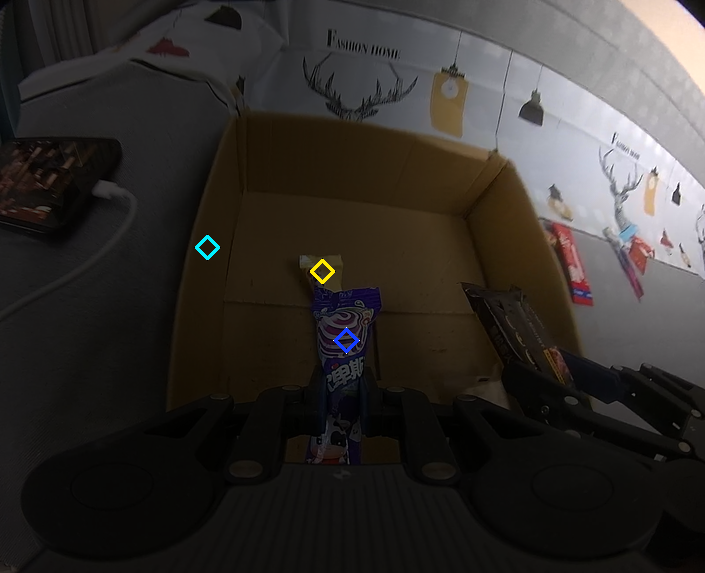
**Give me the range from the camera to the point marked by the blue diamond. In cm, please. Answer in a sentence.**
The distance from the camera to the point marked by the blue diamond comes out to 14.7 cm.

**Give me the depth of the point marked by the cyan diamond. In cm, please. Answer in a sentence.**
The point marked by the cyan diamond appears at a camera distance of 21.1 cm.

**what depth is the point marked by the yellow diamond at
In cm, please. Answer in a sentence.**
Looking through the camera, the point marked by the yellow diamond is about 27.6 cm away.

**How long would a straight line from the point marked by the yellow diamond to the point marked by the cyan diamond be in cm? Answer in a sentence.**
The segment joining the point marked by the yellow diamond and the point marked by the cyan diamond has a length of 10.0 cm.

